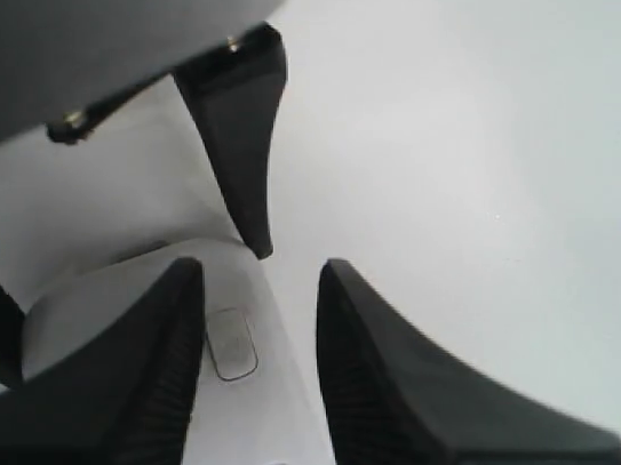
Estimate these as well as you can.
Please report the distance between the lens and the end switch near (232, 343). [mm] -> Roughly 156 mm.
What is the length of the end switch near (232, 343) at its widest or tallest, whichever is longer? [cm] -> Roughly 2 cm.
